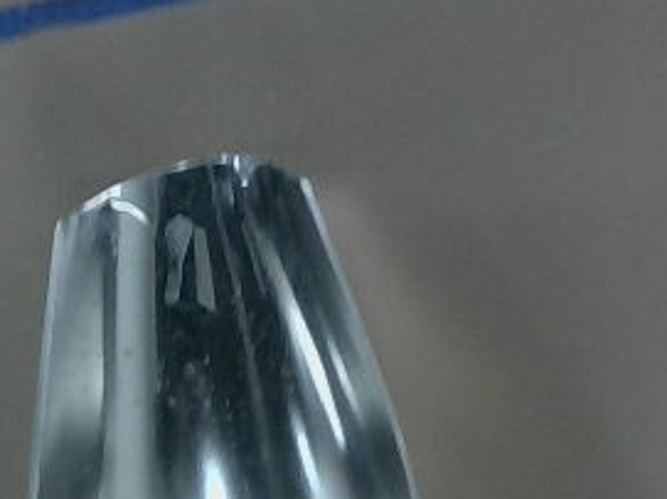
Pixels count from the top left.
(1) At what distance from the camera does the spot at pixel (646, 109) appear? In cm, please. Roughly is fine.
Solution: 30cm
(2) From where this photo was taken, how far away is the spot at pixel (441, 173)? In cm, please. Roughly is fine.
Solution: 31cm
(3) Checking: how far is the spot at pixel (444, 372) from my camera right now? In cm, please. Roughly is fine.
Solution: 31cm
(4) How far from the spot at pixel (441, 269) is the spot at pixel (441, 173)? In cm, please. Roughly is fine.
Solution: 3cm
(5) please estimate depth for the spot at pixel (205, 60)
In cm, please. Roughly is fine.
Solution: 32cm
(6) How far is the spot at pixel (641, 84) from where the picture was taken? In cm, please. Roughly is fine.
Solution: 30cm
